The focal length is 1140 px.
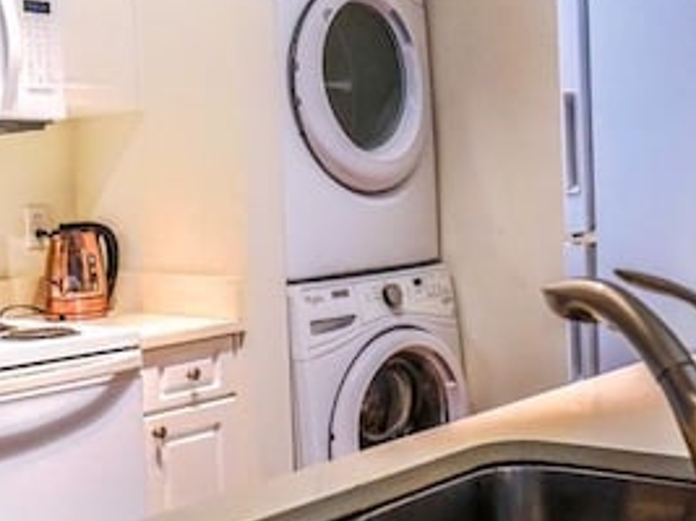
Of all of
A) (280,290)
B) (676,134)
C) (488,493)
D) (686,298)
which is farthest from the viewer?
(280,290)

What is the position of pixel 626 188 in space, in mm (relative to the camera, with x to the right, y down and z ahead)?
(548, -141, 2217)

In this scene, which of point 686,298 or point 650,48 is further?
point 650,48

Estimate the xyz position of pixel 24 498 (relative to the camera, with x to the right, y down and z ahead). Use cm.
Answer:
(-67, 50, 242)

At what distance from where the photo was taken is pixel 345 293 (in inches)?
126

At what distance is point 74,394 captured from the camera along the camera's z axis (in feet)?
8.22

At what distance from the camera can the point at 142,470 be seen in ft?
8.82

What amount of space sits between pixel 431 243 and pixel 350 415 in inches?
28.0

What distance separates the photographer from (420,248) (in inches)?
141

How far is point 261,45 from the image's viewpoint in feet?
9.88

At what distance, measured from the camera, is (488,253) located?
11.7 ft

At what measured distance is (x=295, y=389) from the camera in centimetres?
308

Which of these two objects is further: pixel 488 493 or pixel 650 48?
pixel 650 48

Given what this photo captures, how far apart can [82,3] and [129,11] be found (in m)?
0.16

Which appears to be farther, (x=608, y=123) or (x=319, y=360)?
(x=319, y=360)

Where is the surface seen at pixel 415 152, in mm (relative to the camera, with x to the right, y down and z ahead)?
(210, -334, 3502)

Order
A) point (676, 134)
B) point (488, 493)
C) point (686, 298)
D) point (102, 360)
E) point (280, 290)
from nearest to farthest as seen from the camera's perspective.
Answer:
1. point (686, 298)
2. point (488, 493)
3. point (676, 134)
4. point (102, 360)
5. point (280, 290)

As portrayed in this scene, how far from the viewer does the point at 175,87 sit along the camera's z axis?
3140 mm

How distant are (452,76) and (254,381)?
4.05 feet

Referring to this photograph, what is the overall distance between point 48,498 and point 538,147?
1762 mm

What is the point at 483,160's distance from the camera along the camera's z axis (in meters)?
3.56

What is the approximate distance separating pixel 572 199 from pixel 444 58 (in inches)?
52.4

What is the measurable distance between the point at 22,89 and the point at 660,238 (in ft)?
5.19
